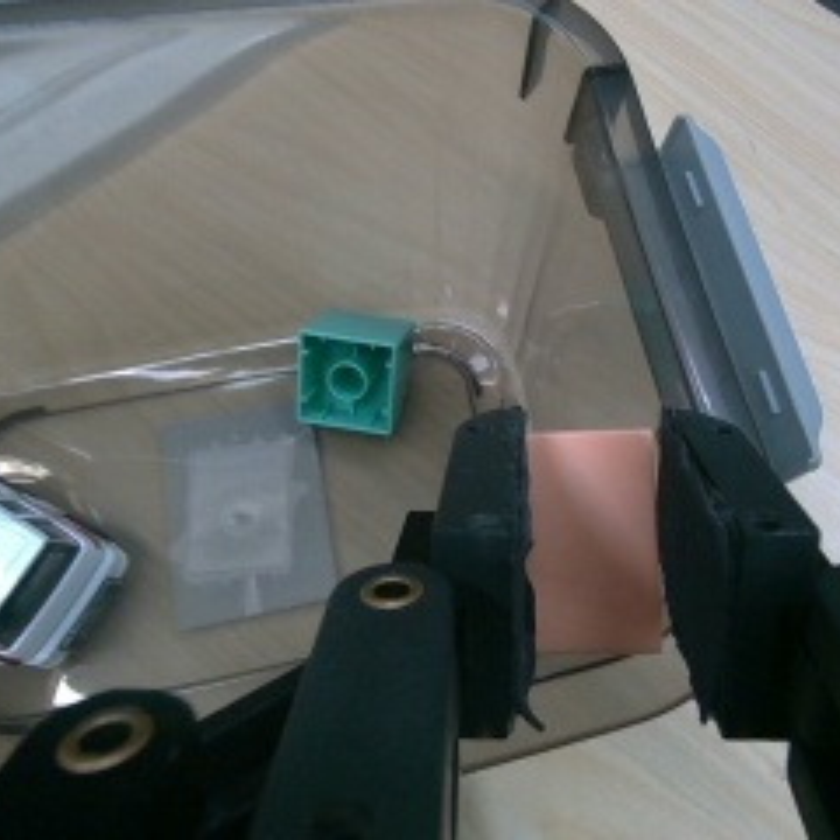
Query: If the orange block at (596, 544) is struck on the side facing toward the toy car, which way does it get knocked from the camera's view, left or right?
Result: right
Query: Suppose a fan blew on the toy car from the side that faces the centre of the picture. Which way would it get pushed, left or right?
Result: left
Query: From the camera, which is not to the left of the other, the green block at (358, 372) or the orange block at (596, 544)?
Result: the orange block
